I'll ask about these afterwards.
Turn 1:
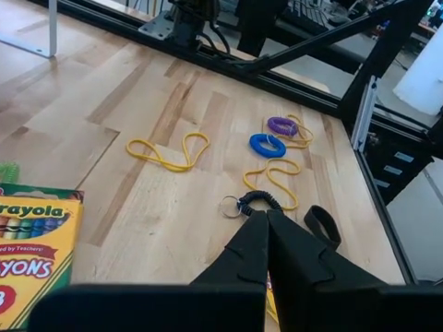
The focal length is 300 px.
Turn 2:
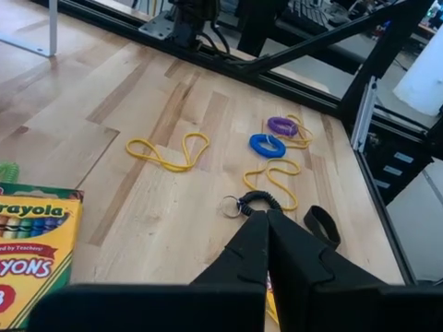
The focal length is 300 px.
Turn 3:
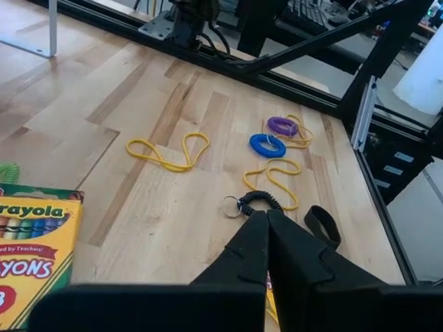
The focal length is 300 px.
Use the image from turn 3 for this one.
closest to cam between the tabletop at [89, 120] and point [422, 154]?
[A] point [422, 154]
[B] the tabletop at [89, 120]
B
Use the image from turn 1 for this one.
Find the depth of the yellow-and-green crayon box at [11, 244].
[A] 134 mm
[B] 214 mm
B
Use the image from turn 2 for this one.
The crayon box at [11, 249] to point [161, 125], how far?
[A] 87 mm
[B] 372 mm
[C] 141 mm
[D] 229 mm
D
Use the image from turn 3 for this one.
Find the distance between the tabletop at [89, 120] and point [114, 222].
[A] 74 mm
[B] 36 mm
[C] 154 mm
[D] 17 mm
C
